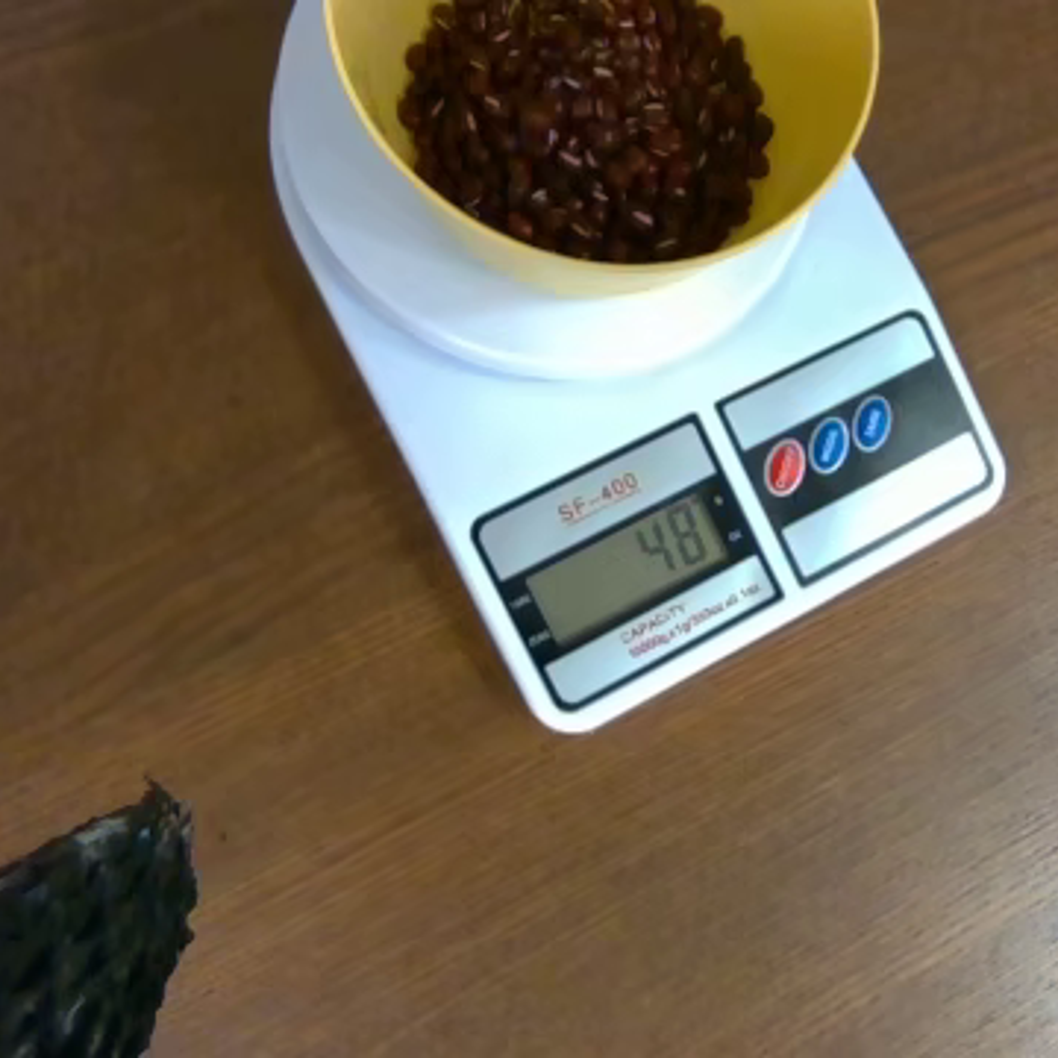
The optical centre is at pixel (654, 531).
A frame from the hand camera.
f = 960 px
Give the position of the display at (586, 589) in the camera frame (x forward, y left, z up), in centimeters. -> (25.0, 1.7, -1.5)
